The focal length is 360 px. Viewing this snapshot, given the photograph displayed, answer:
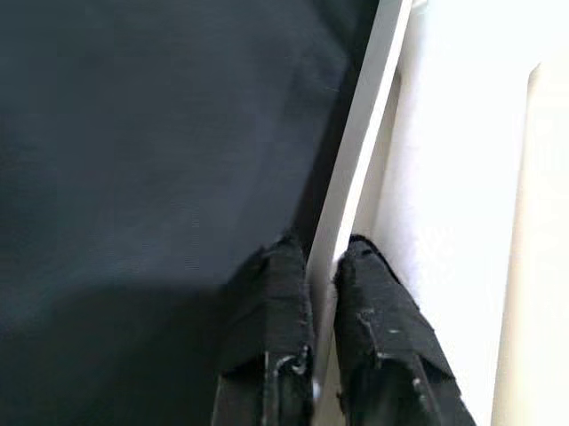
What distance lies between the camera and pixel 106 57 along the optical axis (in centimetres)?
11.1

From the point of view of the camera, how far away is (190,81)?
0.381 ft

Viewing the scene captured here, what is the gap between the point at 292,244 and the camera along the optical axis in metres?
0.102

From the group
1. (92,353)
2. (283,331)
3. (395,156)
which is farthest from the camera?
(395,156)

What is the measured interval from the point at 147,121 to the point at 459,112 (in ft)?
0.322

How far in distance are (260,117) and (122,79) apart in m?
0.044

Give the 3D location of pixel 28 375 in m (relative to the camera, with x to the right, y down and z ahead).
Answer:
(-0.059, 0.038, 0.083)

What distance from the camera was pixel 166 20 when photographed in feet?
0.397

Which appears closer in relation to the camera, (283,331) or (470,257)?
(283,331)

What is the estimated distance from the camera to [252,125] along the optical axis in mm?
117

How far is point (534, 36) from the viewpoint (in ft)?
0.449

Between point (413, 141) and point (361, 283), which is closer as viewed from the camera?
point (361, 283)

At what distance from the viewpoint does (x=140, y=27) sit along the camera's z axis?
0.387 ft

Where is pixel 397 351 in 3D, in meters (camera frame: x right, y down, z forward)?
(0.019, 0.024, 0.060)

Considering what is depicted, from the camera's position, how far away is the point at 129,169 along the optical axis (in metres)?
0.101

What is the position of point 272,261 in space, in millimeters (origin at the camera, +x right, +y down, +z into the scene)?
(-3, 13, 89)

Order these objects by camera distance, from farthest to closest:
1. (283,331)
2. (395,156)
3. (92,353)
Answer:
1. (395,156)
2. (92,353)
3. (283,331)

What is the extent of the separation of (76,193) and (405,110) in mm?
105

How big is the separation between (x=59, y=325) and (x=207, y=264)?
0.038 meters

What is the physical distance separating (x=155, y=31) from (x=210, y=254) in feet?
0.252

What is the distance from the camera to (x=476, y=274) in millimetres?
100

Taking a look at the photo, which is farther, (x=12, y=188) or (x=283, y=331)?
(x=12, y=188)

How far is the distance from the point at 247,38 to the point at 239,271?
3.20 inches
